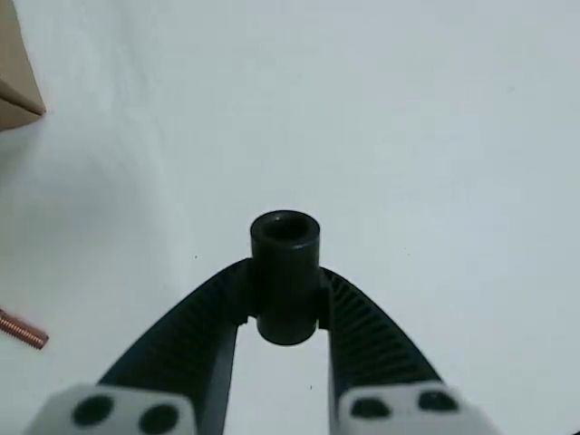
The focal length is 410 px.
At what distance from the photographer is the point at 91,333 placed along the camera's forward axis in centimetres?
24.5

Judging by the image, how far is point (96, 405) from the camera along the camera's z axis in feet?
0.24

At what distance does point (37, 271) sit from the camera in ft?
0.79

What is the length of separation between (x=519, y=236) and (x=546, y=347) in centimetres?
8.2

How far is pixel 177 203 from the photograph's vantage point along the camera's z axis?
252 millimetres

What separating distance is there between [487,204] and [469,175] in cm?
2.4

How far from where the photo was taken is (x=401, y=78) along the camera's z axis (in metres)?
0.27

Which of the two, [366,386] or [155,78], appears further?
[155,78]

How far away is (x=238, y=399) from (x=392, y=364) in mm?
196

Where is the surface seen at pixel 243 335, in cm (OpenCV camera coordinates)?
(-3.5, 7.5, 25.9)

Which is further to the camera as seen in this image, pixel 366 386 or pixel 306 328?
pixel 306 328

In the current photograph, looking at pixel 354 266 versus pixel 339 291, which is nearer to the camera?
pixel 339 291

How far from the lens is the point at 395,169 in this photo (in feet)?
0.90

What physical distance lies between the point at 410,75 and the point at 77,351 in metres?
0.27

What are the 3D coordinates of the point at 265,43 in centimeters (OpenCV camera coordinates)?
(-2.1, -11.0, 25.9)

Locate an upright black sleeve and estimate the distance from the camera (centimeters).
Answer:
(285,272), 11.9 centimeters

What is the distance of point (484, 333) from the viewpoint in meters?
0.28

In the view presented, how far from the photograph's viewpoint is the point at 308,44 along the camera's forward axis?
0.864ft
